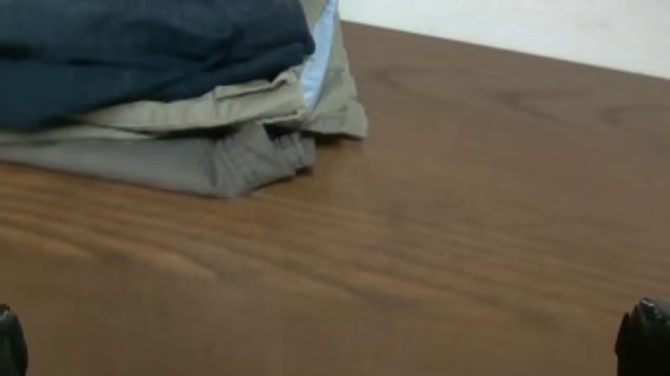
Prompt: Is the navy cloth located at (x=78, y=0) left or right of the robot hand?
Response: left

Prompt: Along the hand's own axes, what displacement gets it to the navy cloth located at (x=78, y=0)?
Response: left: 14.8 cm, then down: 3.5 cm, then forward: 30.0 cm

